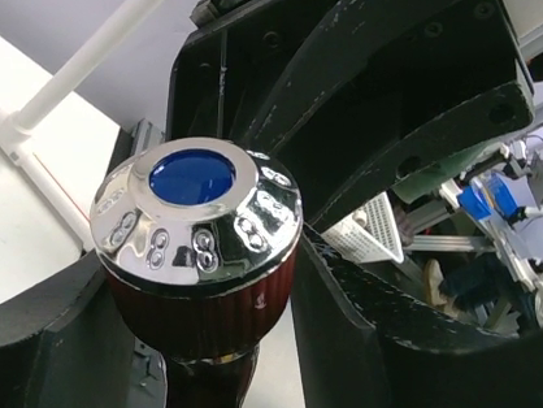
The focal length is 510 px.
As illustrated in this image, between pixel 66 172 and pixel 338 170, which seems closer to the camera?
pixel 338 170

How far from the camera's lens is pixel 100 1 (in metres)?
0.707

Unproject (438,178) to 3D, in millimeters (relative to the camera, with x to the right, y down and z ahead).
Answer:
(63, -10, 200)

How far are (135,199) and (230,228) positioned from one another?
1.9 cm

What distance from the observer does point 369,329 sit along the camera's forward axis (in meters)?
0.075

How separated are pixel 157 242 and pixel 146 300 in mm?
10

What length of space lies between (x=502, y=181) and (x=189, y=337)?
343.4cm

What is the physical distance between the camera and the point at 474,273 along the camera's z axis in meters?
3.299

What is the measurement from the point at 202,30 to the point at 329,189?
7.2 cm

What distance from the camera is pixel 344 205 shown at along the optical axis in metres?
0.179

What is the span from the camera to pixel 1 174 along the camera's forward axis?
57.1 cm

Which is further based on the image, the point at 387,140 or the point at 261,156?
the point at 387,140

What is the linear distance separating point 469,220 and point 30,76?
2905mm

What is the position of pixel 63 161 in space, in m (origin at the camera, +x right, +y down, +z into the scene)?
(-0.279, -0.056, 0.656)

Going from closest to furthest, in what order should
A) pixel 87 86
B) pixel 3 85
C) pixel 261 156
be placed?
pixel 261 156 → pixel 3 85 → pixel 87 86

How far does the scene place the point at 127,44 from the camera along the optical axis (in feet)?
2.472

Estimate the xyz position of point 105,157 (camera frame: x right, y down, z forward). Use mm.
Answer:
(-245, -68, 733)

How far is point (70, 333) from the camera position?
7.4 centimetres

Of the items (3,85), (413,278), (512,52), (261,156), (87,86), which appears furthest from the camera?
(413,278)

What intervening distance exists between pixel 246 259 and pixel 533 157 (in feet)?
11.498

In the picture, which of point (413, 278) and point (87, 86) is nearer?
point (87, 86)

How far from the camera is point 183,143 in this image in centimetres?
10.5

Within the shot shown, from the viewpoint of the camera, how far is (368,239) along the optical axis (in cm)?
118.6
